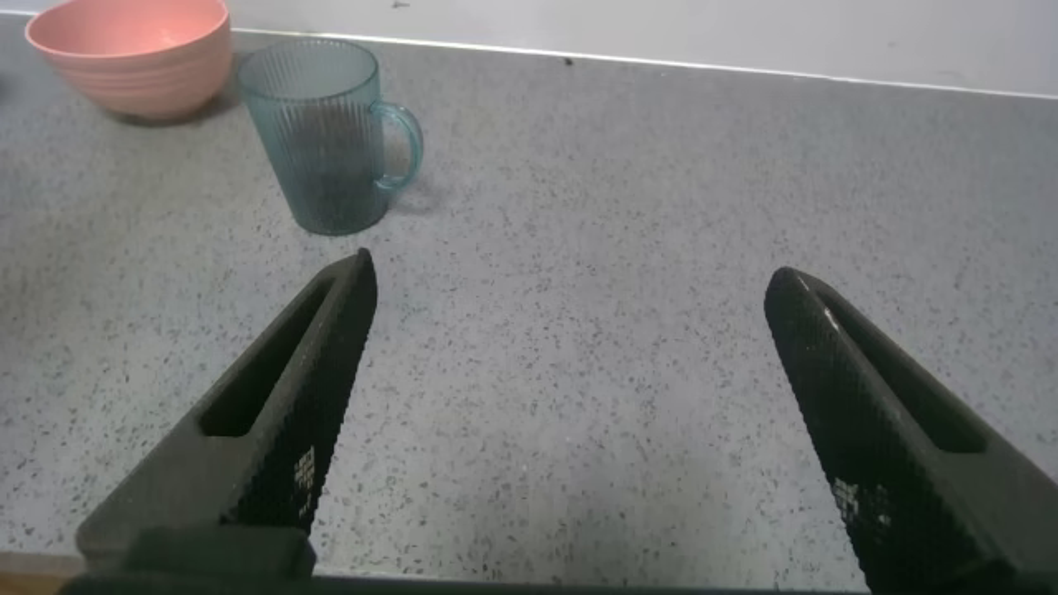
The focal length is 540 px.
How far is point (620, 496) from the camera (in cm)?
26.8
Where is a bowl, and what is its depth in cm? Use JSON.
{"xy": [133, 60], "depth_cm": 40.5}
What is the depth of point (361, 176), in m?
0.360
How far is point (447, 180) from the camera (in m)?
0.440
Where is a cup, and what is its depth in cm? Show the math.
Position in the image: (326, 141)
Opposite edges: (298, 38), (378, 221)
Apparent size = √((378 - 298)² + (221 - 38)²) = 200 px
Real size ≈ 13.3 cm
Distance from the camera = focal length × real size / apparent size = 540 × 13.3 / 200 = 35.9 cm
